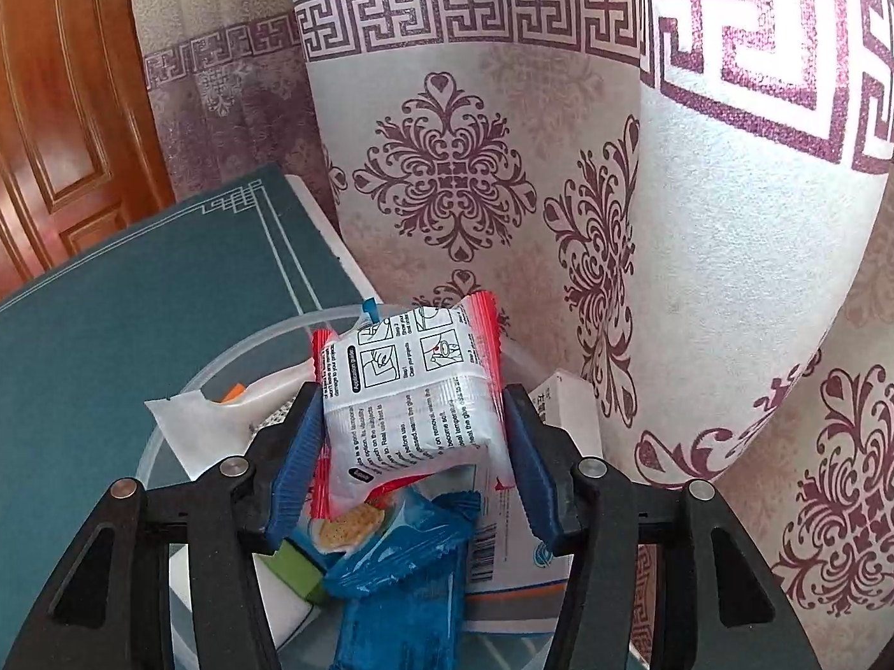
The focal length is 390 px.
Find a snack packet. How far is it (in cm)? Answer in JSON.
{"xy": [411, 386], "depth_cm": 9.9}
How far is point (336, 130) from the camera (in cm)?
26.6
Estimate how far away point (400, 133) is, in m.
0.251
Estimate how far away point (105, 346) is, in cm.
26.8
